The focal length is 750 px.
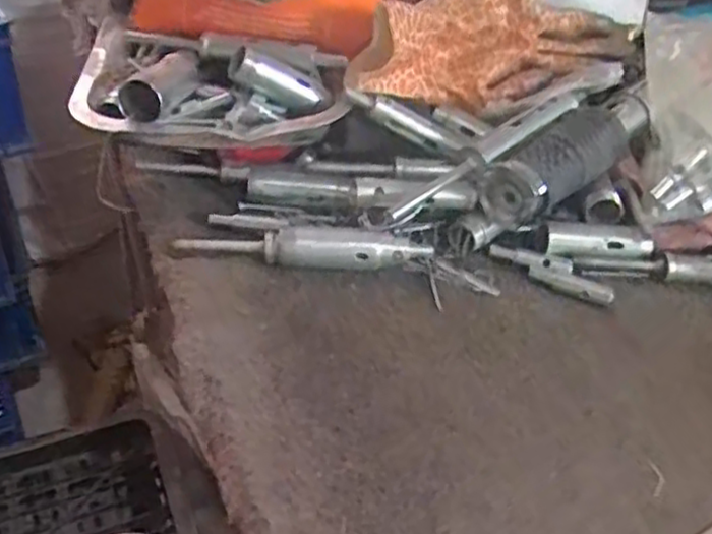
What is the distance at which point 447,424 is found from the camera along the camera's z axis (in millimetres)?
389

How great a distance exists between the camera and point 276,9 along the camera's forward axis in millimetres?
488

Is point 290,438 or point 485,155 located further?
point 485,155

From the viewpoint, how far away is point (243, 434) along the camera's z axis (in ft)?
1.196

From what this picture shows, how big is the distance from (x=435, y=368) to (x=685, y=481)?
0.131m

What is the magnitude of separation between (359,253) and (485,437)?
130 mm

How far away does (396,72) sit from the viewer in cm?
51.3

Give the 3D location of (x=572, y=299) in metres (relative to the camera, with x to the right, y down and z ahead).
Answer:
(0.132, 0.020, 0.467)

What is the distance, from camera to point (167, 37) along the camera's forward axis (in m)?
0.527

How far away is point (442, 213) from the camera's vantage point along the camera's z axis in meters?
0.499

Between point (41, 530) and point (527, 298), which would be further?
point (41, 530)

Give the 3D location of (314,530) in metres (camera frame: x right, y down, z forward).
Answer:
(-0.018, 0.113, 0.328)

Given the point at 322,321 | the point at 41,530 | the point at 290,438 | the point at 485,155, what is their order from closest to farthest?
the point at 290,438, the point at 322,321, the point at 485,155, the point at 41,530

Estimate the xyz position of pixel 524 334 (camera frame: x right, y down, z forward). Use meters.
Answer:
(0.098, 0.039, 0.446)

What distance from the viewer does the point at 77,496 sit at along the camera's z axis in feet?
2.306

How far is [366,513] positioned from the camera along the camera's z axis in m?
0.339

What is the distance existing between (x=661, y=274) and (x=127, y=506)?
0.510 meters

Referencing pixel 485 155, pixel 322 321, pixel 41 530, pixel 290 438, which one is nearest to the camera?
pixel 290 438

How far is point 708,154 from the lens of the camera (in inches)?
19.66

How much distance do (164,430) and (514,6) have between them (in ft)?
1.650

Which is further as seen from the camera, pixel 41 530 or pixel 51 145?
pixel 51 145

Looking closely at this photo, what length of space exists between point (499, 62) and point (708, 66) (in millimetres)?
137

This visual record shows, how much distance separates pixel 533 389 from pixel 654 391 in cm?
6.6
